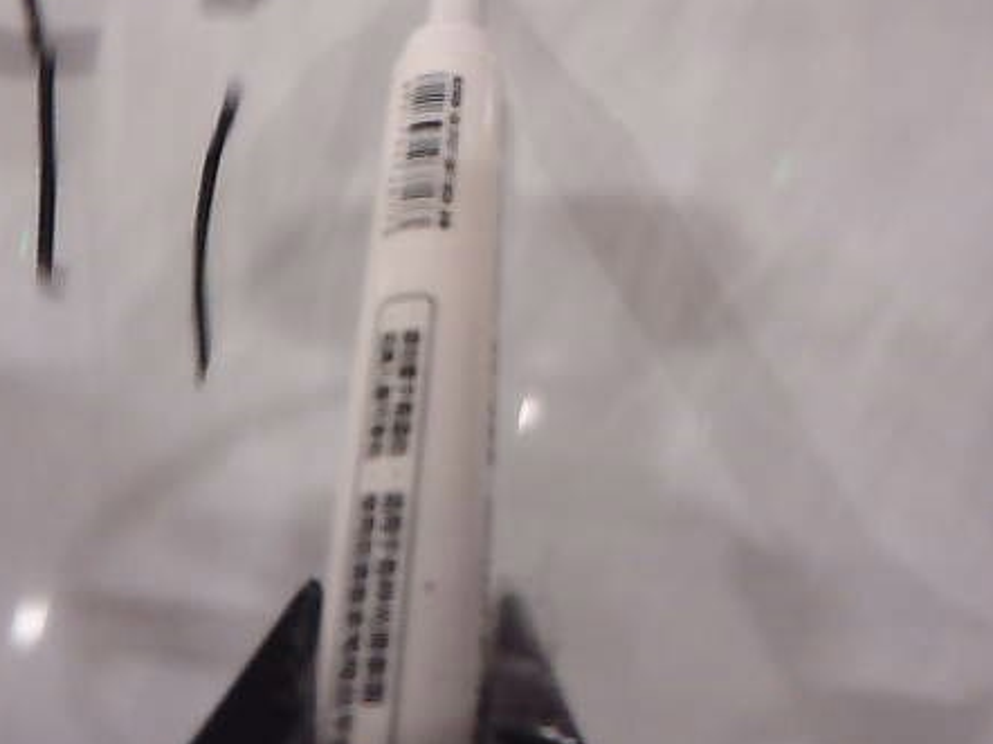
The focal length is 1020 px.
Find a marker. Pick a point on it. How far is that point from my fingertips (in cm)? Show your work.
Where the fingertips would meet: at (405, 642), depth ≈ 11.1 cm
Marker: at (412, 365), depth ≈ 10.0 cm
Ahead = object depth - fingertip depth = 10.0 - 11.1 = -1.1 cm
Right of the fingertips ≈ 0.1 cm
Down from the fingertips ≈ -3.1 cm
Total distance = √(ahead² + right² + down²) = √((-1.1)² + 0.1² + (-3.1)²) = 3.3 cm
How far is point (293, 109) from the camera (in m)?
0.165
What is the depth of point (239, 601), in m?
0.216
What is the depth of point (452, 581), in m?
0.089
